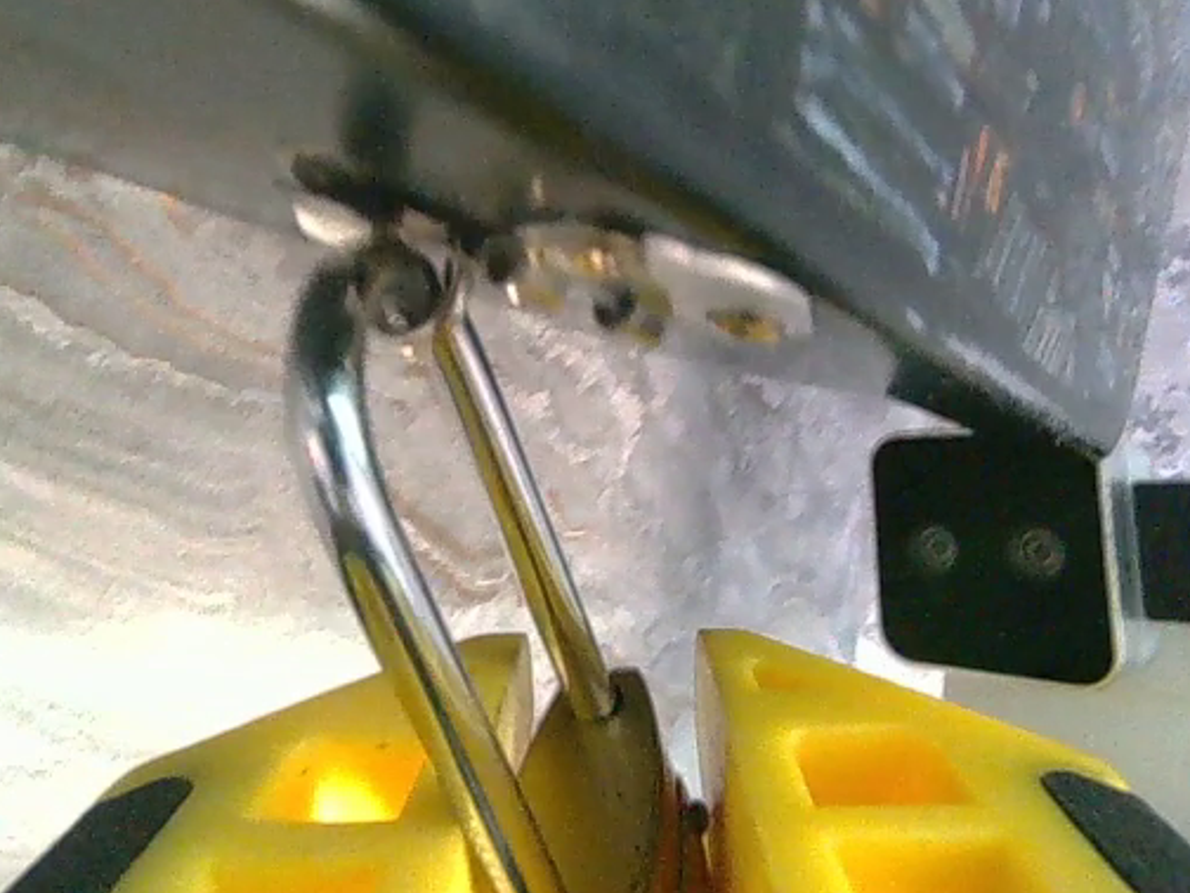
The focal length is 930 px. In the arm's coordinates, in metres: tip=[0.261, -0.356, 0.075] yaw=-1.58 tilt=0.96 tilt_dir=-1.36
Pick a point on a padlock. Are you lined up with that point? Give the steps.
Padlock: pixel (612, 802)
Going straight down, the gripper lands at: (268, 531)
Error right in the picture ≈ -0.015 m (measured in the arm's xy plane; from this camera angle, the point appears right of the landing spot)
Error up in the picture ≈ 0.003 m
Picture right, in the arm's axes = (cos(yaw), sin(yaw)) = (cos(-1.58), sin(-1.58)) = (-0.009, -1.000)
Picture up, in the arm's axes = (-sin(yaw), cos(yaw)) = (1.000, -0.009)
Move = error right * picture right + error up * picture up = -0.015 * (-0.009, -1.000) + 0.003 * (1.000, -0.009) = (0.003, 0.015) m
Goal = tip + move = (0.261, -0.356) + (0.003, 0.015) = (0.264, -0.341) m
Length of the move = sqrt(0.003^2 + 0.015^2) = 0.015 m
Lined up (within 0.02 m)? 0.015 < 0.02, so yes
